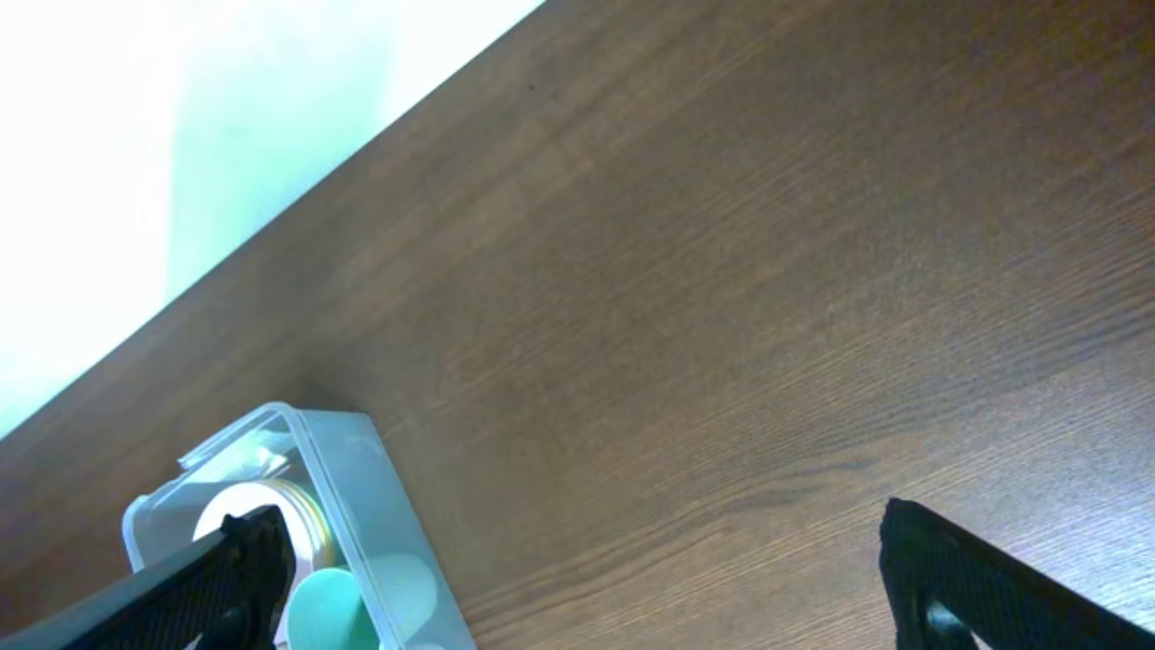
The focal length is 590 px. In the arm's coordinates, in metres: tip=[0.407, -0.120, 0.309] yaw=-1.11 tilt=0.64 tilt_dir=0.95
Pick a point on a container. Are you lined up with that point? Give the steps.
Container: pixel (311, 448)
Where the gripper would land if lowered straight down: (731, 432)
Gap right in the picture ~ -0.270 m
Gap up in the picture ~ -0.012 m
Picture right, in the arm's axes = (cos(yaw), sin(yaw)) = (cos(-1.11), sin(-1.11)) = (0.445, -0.896)
Picture up, in the arm's axes = (-sin(yaw), cos(yaw)) = (0.896, 0.445)
Move = gap right * picture right + gap up * picture up = -0.270 * (0.445, -0.896) + (-0.012) * (0.896, 0.445) = (-0.131, 0.237) m
New position = tip + move = (0.407, -0.120) + (-0.131, 0.237) = (0.276, 0.117) m
Distance to move = sqrt((-0.131)**2 + 0.237**2) = 0.271 m
Lined up (within 0.02 m)? 0.271 >= 0.02, so no
